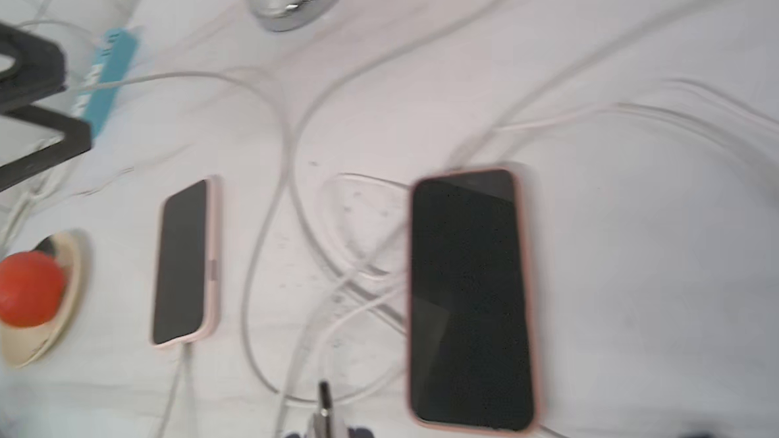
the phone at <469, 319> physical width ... 7.2 centimeters
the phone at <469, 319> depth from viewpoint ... 26.8 centimeters
